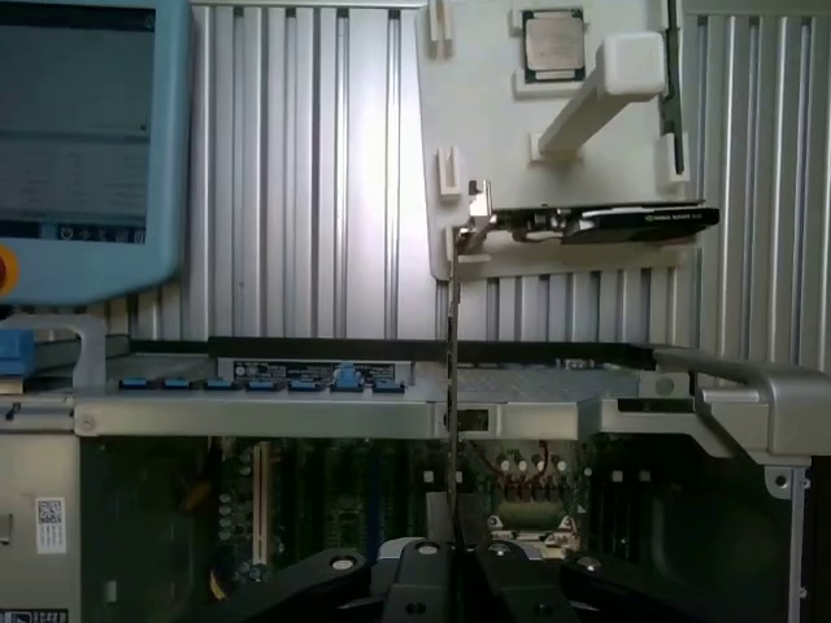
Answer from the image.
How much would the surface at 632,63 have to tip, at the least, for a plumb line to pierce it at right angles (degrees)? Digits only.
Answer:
1
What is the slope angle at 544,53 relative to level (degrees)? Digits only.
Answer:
2
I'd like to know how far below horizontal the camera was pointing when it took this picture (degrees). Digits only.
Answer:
89
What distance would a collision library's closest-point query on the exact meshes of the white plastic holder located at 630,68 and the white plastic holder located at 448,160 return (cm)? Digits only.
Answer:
5.4
